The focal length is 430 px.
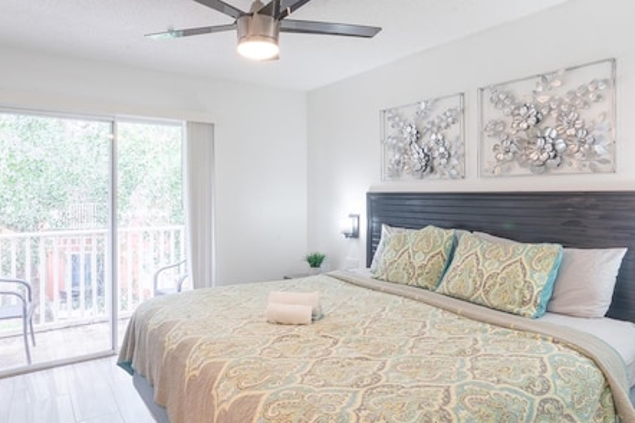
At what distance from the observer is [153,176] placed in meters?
3.99

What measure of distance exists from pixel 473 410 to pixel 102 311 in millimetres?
3679

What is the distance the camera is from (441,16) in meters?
2.82

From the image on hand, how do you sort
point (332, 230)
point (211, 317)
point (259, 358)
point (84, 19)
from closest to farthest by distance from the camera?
point (259, 358) → point (211, 317) → point (84, 19) → point (332, 230)

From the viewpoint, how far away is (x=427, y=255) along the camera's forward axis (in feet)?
9.76

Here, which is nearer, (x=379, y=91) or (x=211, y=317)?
(x=211, y=317)

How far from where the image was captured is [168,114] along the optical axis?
385 cm

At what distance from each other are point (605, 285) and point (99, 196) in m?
3.70

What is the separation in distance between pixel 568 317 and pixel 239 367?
5.70ft

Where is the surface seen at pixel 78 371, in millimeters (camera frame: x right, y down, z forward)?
(-1916, 1278, 3368)

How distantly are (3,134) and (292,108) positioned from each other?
2.72 meters

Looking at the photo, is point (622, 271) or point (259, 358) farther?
point (622, 271)

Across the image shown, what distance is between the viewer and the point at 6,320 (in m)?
3.38

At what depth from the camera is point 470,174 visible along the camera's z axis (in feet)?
10.6

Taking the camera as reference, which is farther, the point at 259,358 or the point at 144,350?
the point at 144,350

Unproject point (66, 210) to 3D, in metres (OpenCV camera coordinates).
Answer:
(-2.17, -0.01, 3.61)

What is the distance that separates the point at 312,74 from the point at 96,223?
2413mm

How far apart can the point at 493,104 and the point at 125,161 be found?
3.06 metres

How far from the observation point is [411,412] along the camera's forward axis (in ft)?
4.33

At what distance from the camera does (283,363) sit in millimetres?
1664

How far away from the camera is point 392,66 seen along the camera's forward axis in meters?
3.81

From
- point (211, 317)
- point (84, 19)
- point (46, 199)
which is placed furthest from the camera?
point (46, 199)

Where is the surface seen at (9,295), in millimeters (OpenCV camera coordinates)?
(-2591, 704, 3490)
